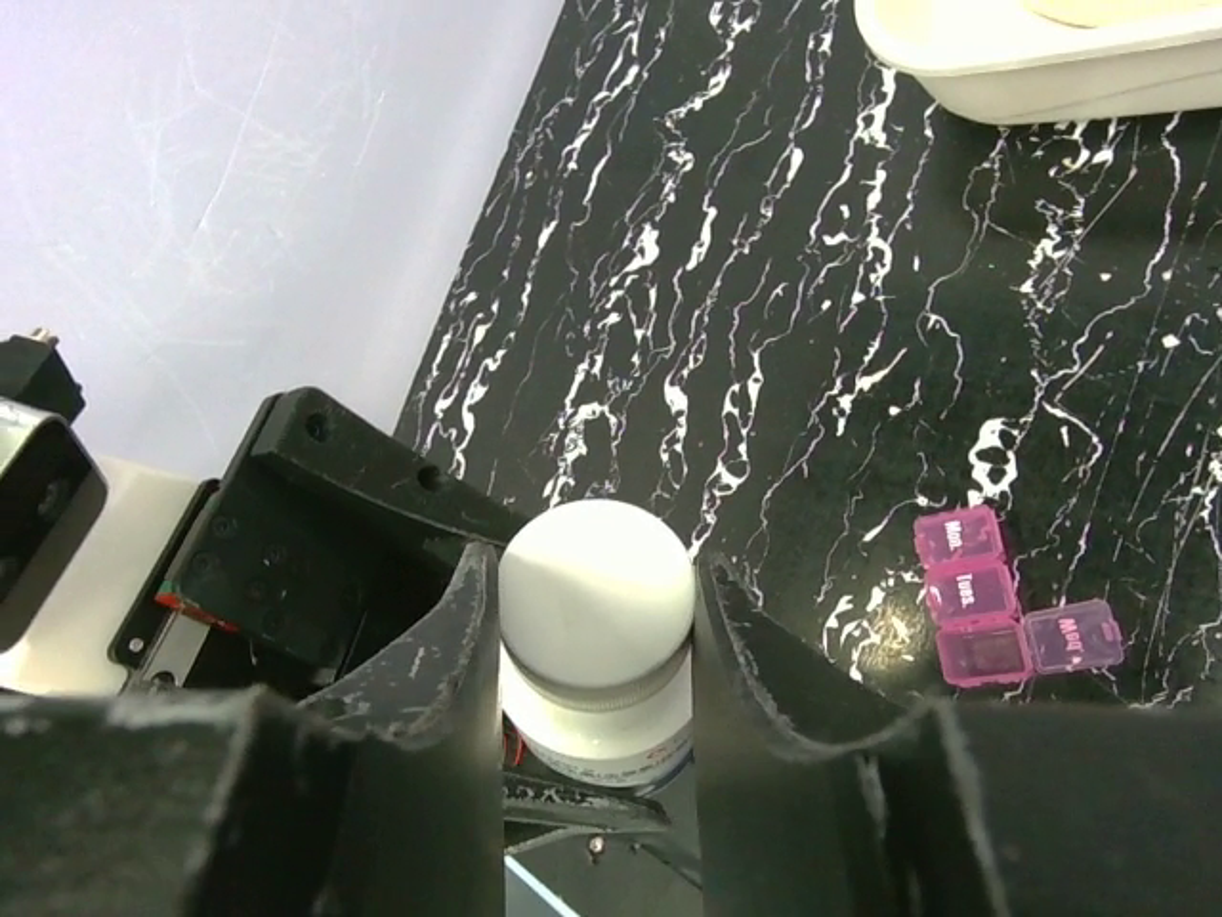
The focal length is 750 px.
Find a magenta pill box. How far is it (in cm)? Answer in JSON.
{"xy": [965, 591], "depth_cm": 36.8}
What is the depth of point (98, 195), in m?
0.557
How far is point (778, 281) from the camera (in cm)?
51.3
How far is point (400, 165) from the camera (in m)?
0.717
